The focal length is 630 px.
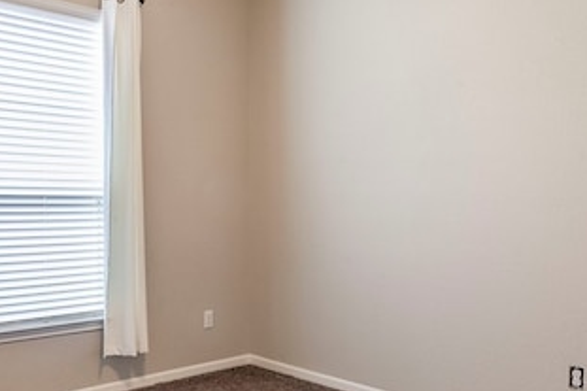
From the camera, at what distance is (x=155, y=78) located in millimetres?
3955

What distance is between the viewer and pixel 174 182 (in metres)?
4.05

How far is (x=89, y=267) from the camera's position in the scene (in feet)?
12.0

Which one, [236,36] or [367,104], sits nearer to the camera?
[367,104]

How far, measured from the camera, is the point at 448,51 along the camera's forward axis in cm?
328

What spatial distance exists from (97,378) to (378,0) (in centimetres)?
274

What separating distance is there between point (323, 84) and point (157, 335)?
190 cm

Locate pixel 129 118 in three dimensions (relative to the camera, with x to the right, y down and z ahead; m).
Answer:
(-0.95, -0.44, 3.65)

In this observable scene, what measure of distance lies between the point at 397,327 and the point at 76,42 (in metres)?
2.45

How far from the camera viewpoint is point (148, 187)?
3.90m

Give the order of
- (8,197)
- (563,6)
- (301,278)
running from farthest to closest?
(301,278) > (8,197) > (563,6)

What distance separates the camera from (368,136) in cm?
367

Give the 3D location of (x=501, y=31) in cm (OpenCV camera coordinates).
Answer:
(100, -79, 305)

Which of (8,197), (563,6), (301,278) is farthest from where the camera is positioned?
(301,278)

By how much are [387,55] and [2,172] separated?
2.19m

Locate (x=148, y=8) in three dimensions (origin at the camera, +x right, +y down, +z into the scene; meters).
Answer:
(-0.90, -1.15, 3.93)

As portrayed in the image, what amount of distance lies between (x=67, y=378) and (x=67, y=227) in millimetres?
866

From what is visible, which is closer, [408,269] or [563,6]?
[563,6]

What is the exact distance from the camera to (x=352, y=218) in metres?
3.76

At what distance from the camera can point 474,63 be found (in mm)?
3158

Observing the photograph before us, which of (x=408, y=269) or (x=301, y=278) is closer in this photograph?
(x=408, y=269)

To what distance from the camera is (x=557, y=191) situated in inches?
112

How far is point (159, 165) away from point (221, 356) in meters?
1.38
